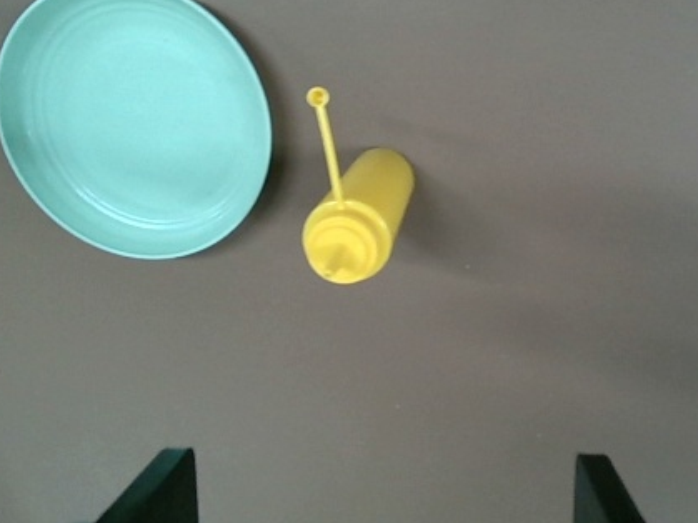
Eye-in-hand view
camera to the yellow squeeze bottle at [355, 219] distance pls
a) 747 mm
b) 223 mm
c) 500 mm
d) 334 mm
d
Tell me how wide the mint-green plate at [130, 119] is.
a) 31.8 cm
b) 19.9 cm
b
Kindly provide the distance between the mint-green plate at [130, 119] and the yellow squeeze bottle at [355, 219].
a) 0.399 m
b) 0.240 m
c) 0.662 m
b
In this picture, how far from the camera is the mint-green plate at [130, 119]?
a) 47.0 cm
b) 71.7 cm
a
